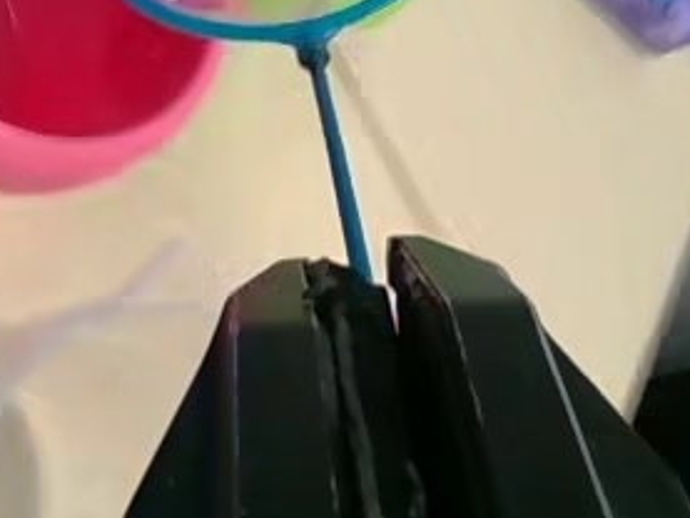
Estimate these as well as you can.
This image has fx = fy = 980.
- pixel <509, 352> vs pixel <300, 31> farther: Pixel <300, 31>.
